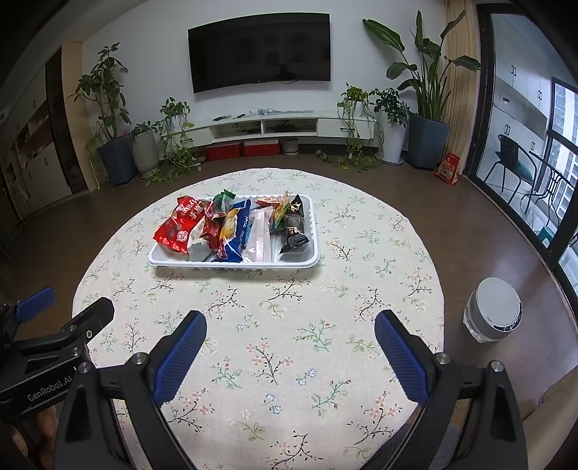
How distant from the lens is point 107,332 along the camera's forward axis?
0.783 ft

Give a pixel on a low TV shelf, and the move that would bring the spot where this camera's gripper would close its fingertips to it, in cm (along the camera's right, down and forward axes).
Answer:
(275,127), offset (-14.6, -122.7, 175.8)

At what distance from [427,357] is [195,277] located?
12.87 inches

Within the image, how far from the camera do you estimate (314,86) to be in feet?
5.54

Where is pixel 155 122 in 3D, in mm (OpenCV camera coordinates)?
(-1426, -1357, 1728)

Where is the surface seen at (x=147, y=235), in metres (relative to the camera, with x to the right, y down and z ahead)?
(-0.309, -0.035, 0.407)

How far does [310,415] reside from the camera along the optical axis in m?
0.18

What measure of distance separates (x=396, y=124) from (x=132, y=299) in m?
2.16

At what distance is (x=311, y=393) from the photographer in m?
0.20

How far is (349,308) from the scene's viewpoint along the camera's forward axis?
0.915 feet

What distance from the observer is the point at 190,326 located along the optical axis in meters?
0.09

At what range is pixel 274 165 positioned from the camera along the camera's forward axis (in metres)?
1.82

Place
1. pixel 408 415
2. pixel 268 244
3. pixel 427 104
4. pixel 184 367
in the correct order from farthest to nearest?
pixel 427 104, pixel 268 244, pixel 408 415, pixel 184 367

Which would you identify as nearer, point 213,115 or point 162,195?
point 162,195

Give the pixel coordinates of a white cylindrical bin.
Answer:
(493, 315)

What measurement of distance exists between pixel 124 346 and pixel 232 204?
11.61 inches

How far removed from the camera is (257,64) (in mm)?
1505

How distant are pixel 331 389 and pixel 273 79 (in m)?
2.27

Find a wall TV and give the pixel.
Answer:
(260,51)

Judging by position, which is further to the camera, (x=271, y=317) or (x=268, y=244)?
(x=268, y=244)
